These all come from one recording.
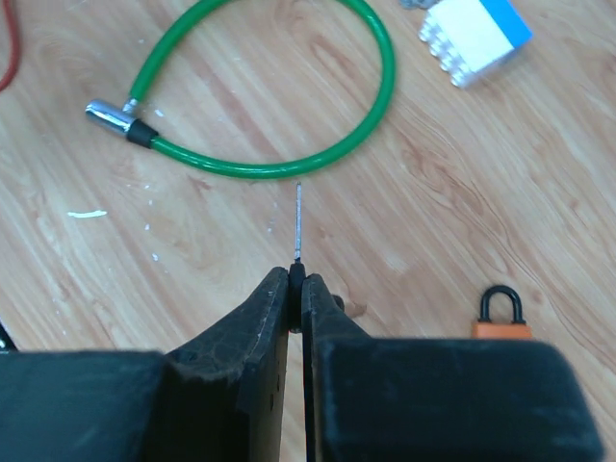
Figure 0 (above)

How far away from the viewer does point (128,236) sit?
35.2 centimeters
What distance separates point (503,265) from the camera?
33.6 centimeters
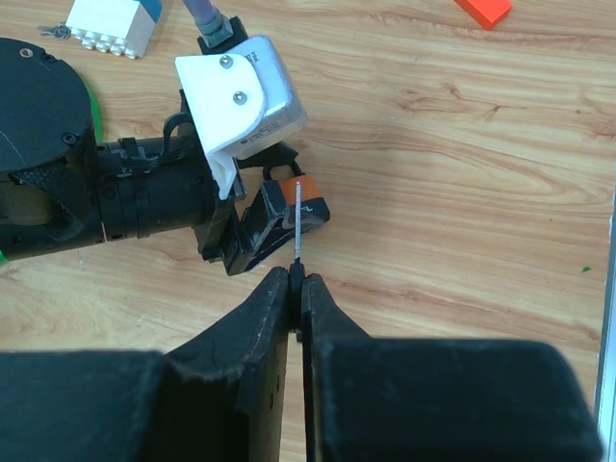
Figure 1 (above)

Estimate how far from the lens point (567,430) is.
2.9 centimeters
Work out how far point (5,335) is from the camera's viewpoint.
37.1 centimeters
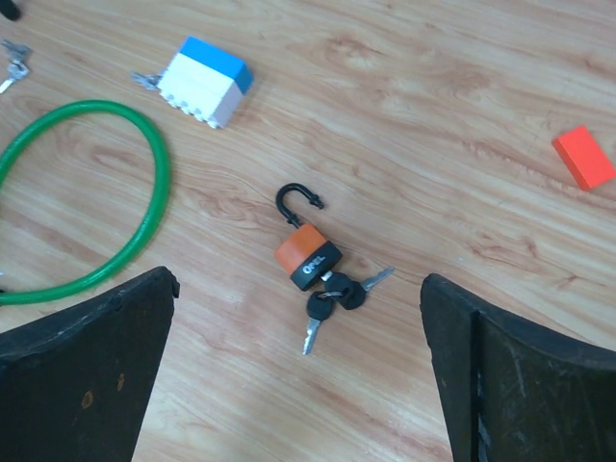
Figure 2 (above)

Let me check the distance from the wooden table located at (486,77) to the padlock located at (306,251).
22.8 centimeters
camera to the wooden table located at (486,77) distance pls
37.1 centimeters
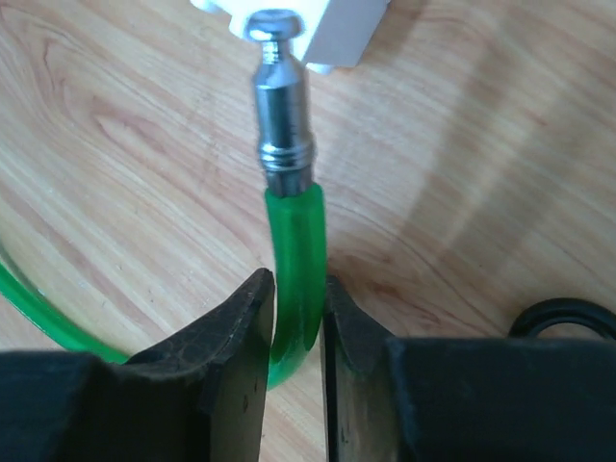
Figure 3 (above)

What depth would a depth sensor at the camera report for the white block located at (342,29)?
10.7 centimeters
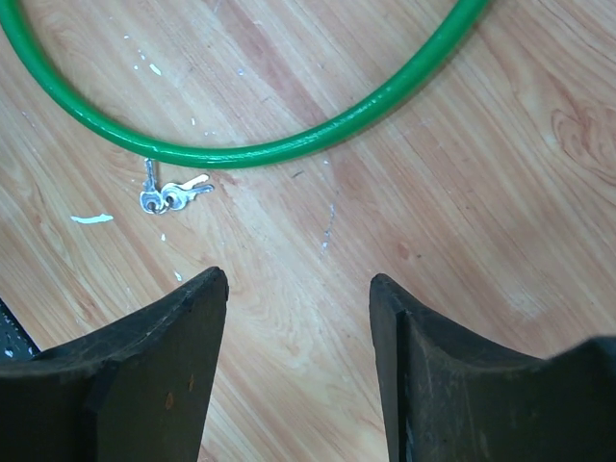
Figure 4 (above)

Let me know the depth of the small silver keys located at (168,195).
25.1 centimeters
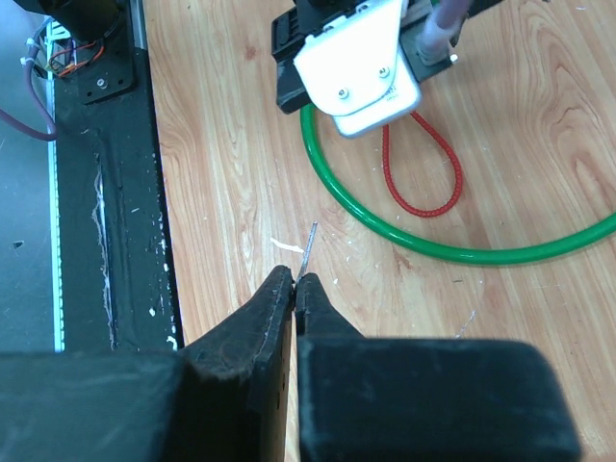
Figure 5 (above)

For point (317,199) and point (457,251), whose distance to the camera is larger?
point (317,199)
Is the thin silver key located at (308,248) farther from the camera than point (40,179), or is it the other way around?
point (40,179)
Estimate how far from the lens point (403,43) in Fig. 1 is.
37.4 centimeters
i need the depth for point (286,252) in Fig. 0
34.5 centimeters
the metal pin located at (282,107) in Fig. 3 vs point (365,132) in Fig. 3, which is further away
point (365,132) in Fig. 3
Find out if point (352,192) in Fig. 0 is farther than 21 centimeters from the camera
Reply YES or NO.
YES
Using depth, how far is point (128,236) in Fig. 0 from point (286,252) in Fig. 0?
13.5 centimeters
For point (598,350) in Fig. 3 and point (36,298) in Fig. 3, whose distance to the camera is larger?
point (36,298) in Fig. 3
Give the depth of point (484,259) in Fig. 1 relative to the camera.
33.4 centimeters
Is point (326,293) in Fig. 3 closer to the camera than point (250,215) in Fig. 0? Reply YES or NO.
YES
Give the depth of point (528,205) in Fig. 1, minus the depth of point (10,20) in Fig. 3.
12.7 centimeters
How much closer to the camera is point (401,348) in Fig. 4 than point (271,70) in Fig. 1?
9.0 centimeters
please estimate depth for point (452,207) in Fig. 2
35.6 centimeters
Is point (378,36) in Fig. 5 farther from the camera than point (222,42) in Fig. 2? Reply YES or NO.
NO
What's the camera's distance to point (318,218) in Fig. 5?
36.5 centimeters
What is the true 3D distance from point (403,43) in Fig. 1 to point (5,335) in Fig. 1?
44.7 centimeters
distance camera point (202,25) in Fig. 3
15.0 centimeters
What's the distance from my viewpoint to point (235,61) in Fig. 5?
42.8 centimeters
